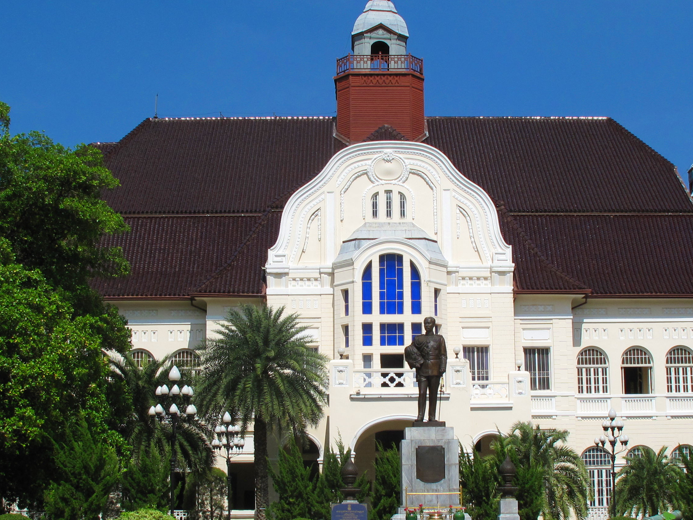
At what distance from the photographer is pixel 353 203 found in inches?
1538

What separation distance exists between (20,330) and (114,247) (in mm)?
13515

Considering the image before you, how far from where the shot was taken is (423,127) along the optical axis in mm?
46442

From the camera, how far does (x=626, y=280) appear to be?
41.6m

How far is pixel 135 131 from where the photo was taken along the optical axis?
49138mm

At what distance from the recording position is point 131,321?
41.2 metres

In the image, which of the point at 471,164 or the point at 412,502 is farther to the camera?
the point at 471,164

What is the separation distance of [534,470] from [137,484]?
10824mm

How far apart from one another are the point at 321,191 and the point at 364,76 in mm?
9598

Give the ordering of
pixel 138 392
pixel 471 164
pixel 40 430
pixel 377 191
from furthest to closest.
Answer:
pixel 471 164
pixel 377 191
pixel 138 392
pixel 40 430

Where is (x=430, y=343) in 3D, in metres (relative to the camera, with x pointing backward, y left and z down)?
(-25.87, -2.13, 2.11)

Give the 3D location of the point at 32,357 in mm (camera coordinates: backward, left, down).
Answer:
(-22325, 6806, 2127)

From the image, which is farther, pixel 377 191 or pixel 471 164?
pixel 471 164

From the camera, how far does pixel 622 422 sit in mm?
37316

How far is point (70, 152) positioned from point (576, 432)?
21968mm

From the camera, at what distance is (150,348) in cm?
4093

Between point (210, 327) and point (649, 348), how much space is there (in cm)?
1748

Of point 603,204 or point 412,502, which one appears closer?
point 412,502

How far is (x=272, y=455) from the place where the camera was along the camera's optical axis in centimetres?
3555

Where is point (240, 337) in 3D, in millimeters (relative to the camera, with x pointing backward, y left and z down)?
(-32550, 3361, 2444)

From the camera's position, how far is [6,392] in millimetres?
21670

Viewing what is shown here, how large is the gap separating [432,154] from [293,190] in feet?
24.1

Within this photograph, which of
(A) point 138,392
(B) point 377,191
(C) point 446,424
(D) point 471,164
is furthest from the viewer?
(D) point 471,164
